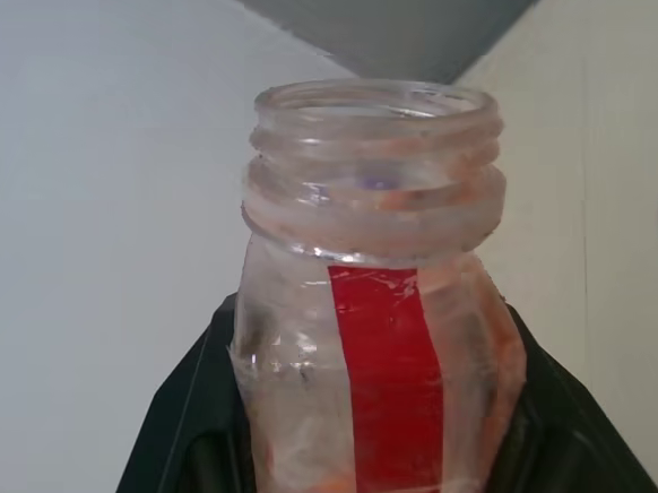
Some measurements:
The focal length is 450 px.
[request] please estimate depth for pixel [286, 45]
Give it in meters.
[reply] 0.851 meters.
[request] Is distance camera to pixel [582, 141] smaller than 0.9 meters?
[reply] Yes.
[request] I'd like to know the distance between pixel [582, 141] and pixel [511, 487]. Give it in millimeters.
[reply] 417 millimeters.
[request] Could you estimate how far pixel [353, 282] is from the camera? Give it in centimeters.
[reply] 6.6 centimeters.
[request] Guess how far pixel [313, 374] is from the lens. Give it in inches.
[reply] 2.4 inches.
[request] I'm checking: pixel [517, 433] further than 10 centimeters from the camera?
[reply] No.
